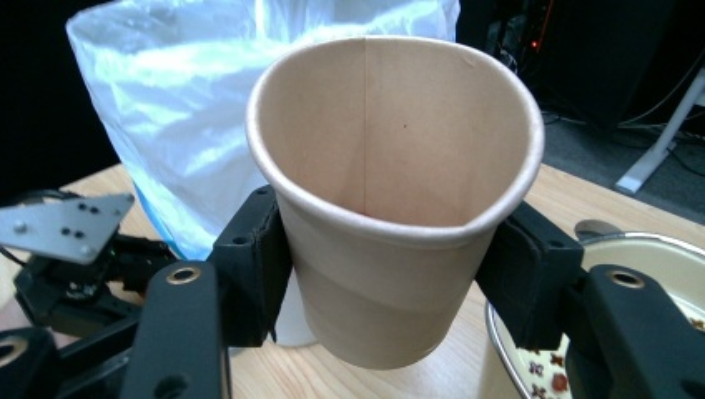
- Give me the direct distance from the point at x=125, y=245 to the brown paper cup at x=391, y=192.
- Approximately 25.4cm.
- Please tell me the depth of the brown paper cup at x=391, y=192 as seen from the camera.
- Approximately 13.3cm.
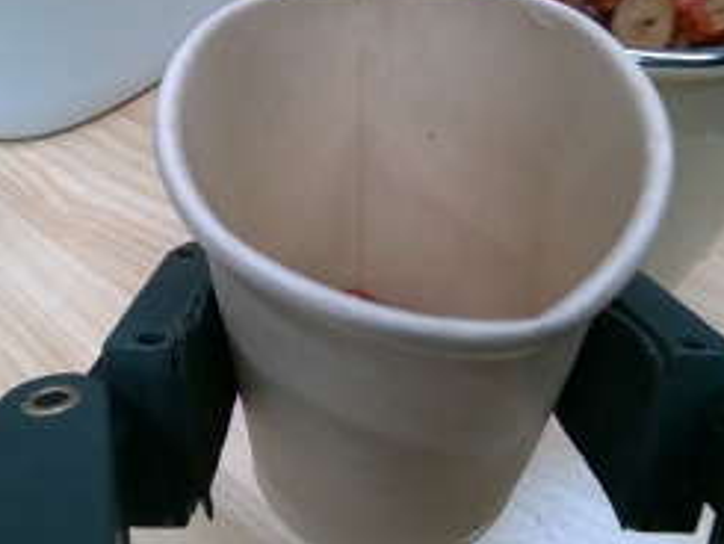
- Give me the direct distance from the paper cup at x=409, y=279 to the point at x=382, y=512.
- Approximately 6.2cm.
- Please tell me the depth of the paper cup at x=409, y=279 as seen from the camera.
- Approximately 13.9cm.
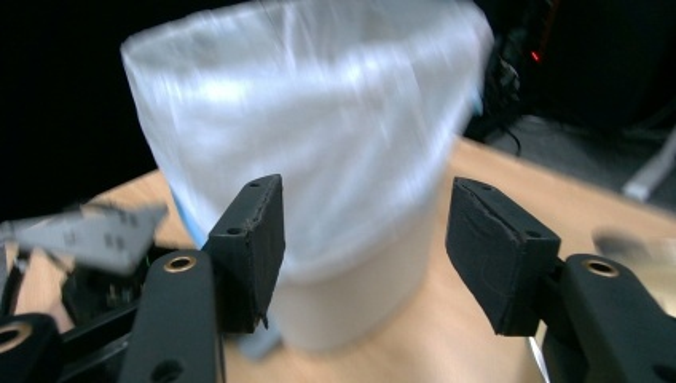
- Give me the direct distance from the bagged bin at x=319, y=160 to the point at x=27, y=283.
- Approximately 43.3cm.
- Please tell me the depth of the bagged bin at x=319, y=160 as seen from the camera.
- Approximately 15.6cm.
